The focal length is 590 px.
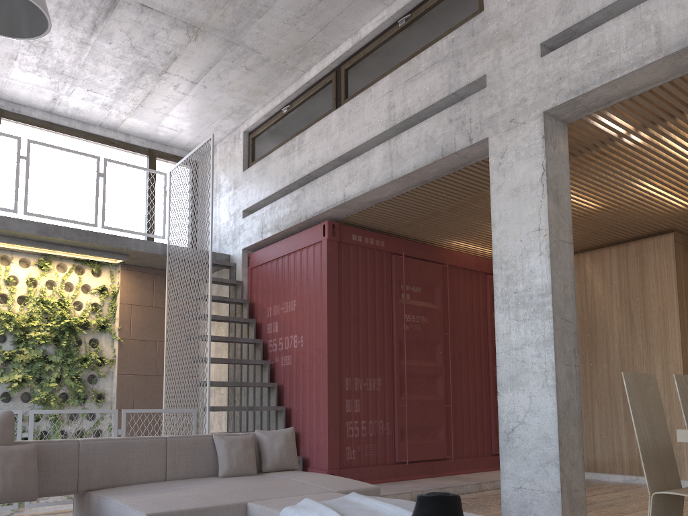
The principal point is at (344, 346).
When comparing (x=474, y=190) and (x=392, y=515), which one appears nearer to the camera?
(x=392, y=515)

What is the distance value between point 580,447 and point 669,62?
2718 millimetres

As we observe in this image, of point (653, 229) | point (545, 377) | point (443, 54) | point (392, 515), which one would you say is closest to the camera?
point (392, 515)

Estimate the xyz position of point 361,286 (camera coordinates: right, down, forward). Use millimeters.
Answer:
(217, -734, 7182)

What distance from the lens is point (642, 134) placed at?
16.3 ft

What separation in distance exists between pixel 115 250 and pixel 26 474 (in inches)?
187

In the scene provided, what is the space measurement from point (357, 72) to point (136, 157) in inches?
158

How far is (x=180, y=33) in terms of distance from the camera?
650 cm

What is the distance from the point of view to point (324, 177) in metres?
6.83

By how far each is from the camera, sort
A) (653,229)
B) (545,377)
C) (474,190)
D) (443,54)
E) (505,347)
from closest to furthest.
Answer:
(545,377) → (505,347) → (443,54) → (474,190) → (653,229)

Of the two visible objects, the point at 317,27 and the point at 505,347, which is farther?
the point at 317,27

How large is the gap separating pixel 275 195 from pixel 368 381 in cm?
279

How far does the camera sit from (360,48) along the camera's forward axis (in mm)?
6568

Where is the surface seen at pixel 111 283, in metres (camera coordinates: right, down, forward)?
(-3.35, -0.92, 8.51)

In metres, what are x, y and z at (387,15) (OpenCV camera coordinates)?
(0.45, -3.42, 6.09)

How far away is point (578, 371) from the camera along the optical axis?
4.51 metres

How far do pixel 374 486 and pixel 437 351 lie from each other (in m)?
3.95

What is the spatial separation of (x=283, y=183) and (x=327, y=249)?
4.26 feet

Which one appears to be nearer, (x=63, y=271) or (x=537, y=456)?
(x=537, y=456)

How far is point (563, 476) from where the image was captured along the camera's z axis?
4.27m

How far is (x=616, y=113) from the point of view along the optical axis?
458cm

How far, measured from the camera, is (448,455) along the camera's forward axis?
786cm

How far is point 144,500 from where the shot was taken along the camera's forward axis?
11.7ft
